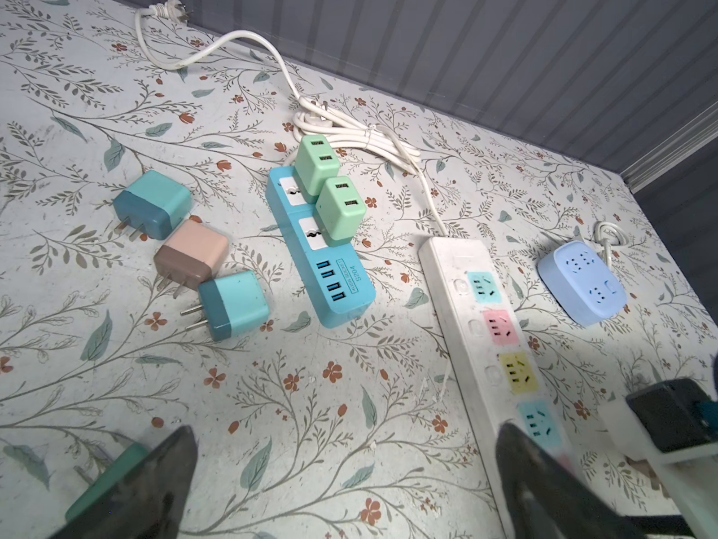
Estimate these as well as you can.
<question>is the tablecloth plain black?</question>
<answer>no, it's white with a leaf and flower print</answer>
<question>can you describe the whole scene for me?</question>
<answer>a bunch of plugs, adapters and power strips are spread out on a white surface with a floral pattern. some have white cords, and there's a grey ribbed panel behind them. blurry dark gripper tips poke in at the bottom.</answer>
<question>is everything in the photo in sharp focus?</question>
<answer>no, the dark shapes at the bottom edge are blurry while most of the tabletop is fairly clear.</answer>
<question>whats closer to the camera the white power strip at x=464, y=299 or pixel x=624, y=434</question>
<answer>pixel x=624, y=434</answer>
